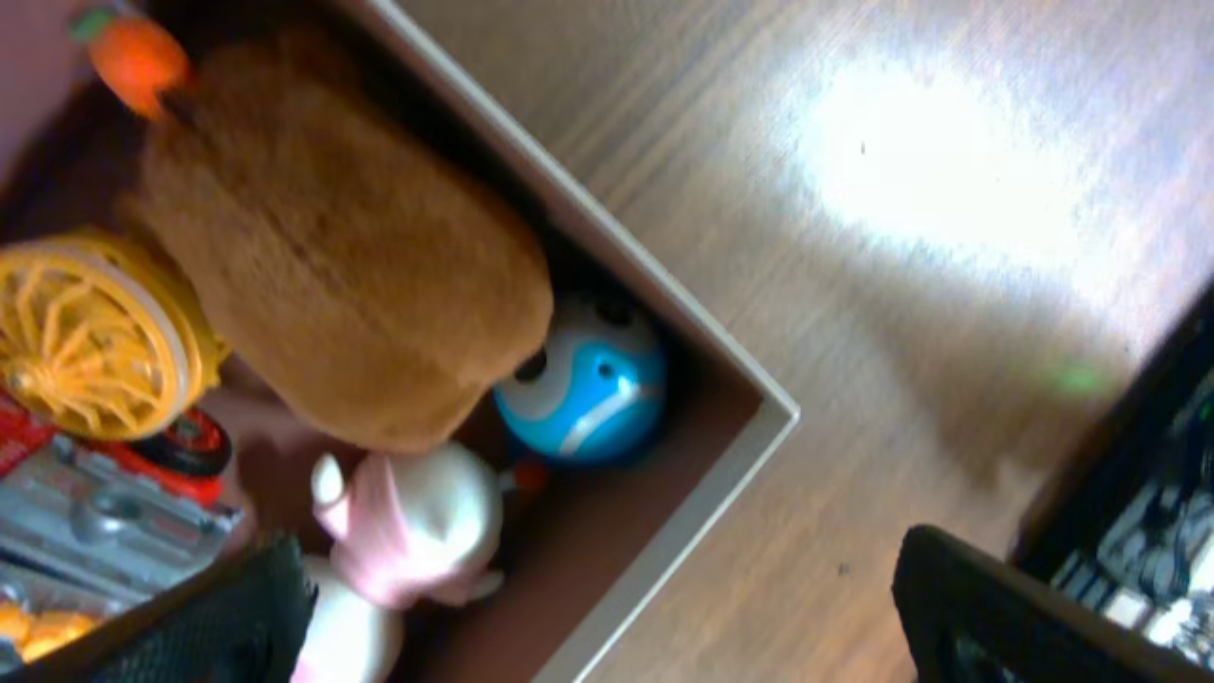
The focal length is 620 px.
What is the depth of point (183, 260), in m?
0.137
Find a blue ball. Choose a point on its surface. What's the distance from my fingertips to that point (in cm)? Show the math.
Where the fingertips would meet: pixel (603, 561), depth ≈ 9.5 cm
Blue ball: pixel (579, 399), depth ≈ 18.7 cm
Forward = object depth − fingertip depth = 18.7 − 9.5 = 9.2 cm
Right of the fingertips ≈ -0.8 cm
Down from the fingertips ≈ -1.7 cm
Total distance = √(forward² + right² + down²) = √(9.2² + (-0.8)² + (-1.7)²) = 9.4 cm
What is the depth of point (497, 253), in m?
0.153
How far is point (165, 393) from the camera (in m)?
0.150
